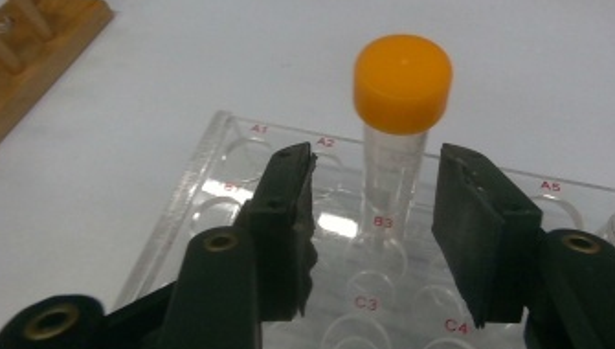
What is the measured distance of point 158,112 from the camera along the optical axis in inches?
9.58

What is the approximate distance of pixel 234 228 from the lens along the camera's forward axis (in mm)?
74

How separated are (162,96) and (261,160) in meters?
0.14

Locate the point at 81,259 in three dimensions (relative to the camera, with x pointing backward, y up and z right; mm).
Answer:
(-200, -41, -107)

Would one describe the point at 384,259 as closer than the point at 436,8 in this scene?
Yes

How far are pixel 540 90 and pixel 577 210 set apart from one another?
138 millimetres

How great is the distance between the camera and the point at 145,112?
9.61 inches

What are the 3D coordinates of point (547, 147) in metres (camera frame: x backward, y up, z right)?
(-0.204, 0.014, 0.129)

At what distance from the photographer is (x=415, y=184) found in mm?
106

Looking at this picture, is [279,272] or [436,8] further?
[436,8]

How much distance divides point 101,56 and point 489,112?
251 mm

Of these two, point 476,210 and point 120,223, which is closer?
point 476,210

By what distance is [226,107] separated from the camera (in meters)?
0.24

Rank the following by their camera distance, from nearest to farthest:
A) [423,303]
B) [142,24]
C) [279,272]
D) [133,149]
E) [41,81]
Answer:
[279,272]
[423,303]
[133,149]
[41,81]
[142,24]

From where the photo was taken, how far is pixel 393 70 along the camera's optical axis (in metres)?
0.08

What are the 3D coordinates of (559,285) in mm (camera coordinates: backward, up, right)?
(-59, -17, 39)

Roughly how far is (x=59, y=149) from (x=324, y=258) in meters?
0.19

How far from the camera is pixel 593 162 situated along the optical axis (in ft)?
0.65

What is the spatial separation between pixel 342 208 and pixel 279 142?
0.108 feet

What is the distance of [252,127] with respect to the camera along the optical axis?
0.14 m

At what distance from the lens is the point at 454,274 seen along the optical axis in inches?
4.03

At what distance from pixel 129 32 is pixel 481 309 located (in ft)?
0.95

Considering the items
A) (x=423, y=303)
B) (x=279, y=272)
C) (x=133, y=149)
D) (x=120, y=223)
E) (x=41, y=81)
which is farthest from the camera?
(x=41, y=81)
